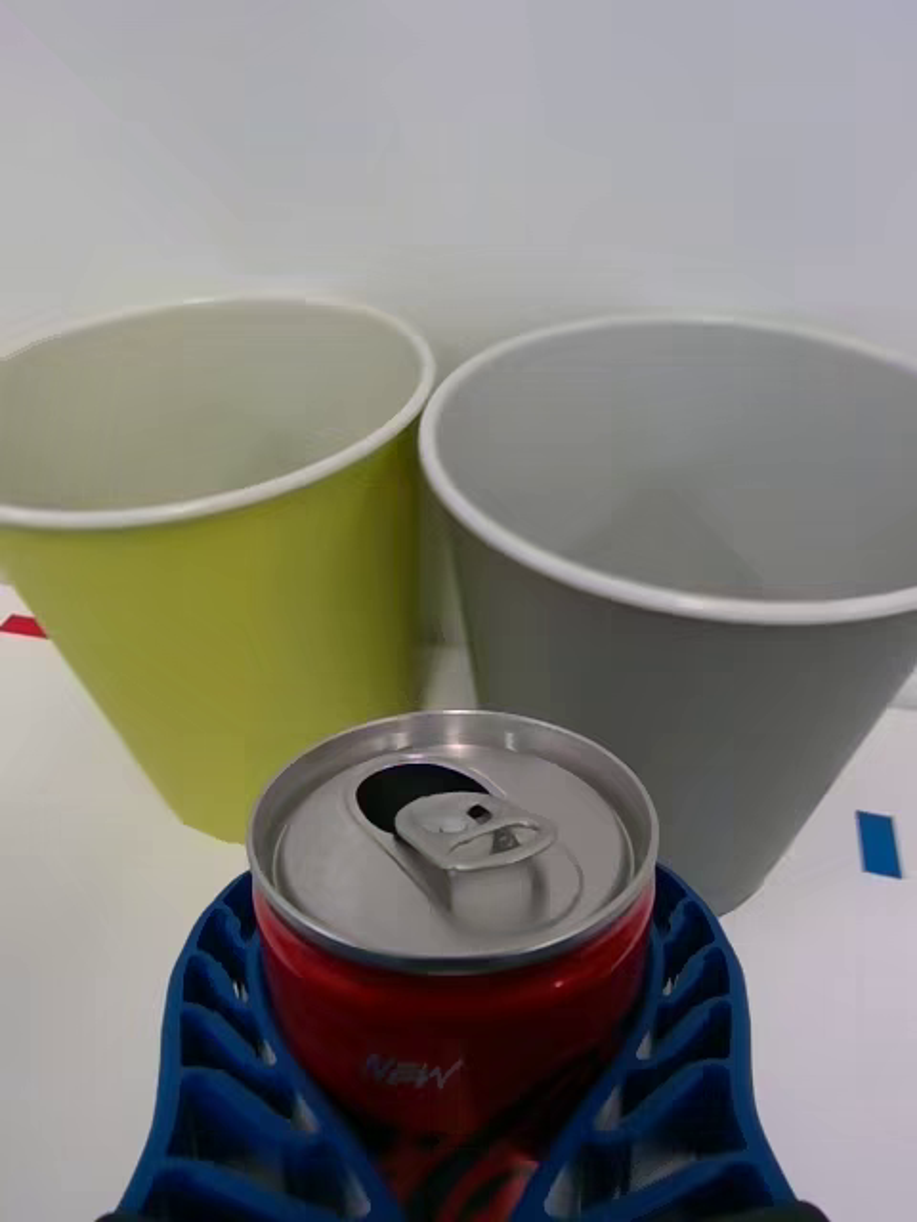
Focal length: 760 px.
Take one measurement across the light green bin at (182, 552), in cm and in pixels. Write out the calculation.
Actual size ≈ 27.9 cm
Edges: (217, 300), (217, 837)
Apparent size = 837 - 300 = 537 px
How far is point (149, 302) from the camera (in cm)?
38.7
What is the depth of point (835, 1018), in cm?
33.2
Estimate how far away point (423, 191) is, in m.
0.325
